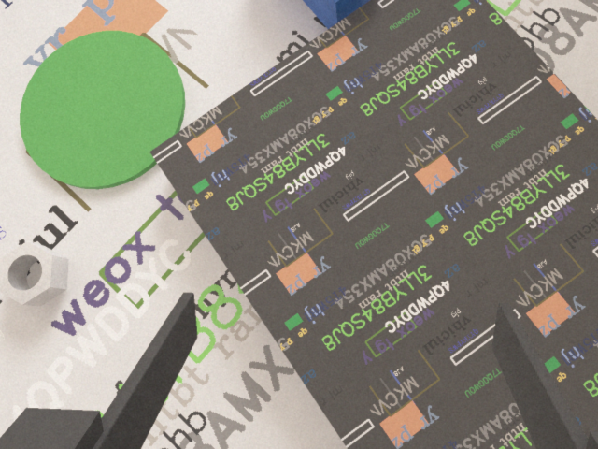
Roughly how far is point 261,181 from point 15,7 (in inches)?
7.31

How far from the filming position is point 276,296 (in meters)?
0.219

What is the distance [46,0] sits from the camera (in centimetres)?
29.4

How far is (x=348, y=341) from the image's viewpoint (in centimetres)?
21.1

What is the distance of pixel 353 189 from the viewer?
0.737 ft

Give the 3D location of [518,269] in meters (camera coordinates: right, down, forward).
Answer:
(0.091, 0.019, 0.208)

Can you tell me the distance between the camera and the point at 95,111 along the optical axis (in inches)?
10.65

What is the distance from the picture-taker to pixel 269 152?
0.234 metres

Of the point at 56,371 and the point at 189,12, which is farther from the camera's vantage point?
the point at 189,12

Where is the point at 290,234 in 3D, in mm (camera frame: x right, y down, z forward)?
(-4, 4, 224)

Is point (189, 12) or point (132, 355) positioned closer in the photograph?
point (132, 355)

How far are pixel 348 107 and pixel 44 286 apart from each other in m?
0.162

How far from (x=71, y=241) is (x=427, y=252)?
17.4cm

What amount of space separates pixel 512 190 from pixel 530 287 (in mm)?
42

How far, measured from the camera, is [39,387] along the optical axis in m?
0.247

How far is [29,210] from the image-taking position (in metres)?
0.268

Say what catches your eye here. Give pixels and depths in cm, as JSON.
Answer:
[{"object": "nut", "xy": [20, 268], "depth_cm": 25.5}, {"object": "coaster", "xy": [101, 108], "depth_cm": 27.0}, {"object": "book", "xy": [448, 223], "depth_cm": 21.6}]
